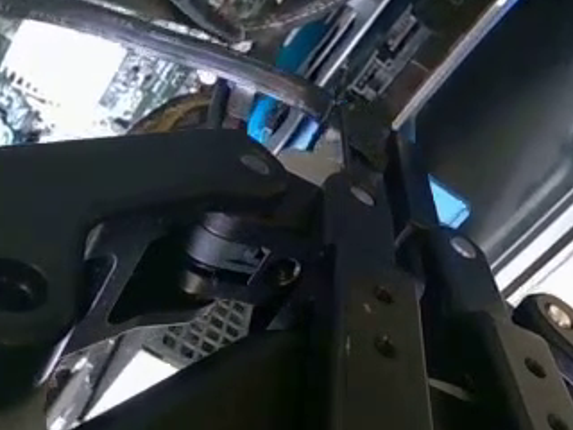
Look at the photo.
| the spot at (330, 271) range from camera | 3.7 inches. |
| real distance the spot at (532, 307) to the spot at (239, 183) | 2.0 inches. |
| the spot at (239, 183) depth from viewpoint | 4.1 inches. |
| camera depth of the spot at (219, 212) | 4.0 inches. |
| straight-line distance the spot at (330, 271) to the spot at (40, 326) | 1.5 inches. |
